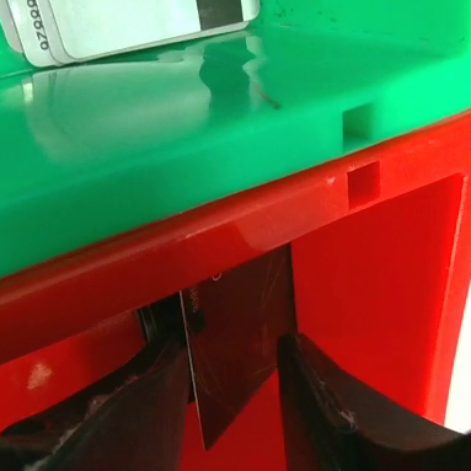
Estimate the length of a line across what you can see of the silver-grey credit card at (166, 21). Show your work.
Real span ≈ 4.7 cm
Endpoints: (55, 21), (246, 21)
Span in pixels = 246 − 55 = 191 px
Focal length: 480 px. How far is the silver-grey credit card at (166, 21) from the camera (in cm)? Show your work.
Depth = focal length × real span ÷ span in pixels = 480 × 4.7 ÷ 191 = 11.8 cm
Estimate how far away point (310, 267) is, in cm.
15.8
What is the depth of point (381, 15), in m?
0.094
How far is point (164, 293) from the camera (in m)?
0.072
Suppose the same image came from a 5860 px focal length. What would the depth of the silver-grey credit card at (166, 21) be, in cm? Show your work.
Depth = focal length × real span ÷ span in pixels = 5860 × 4.7 ÷ 191 = 144.2 cm
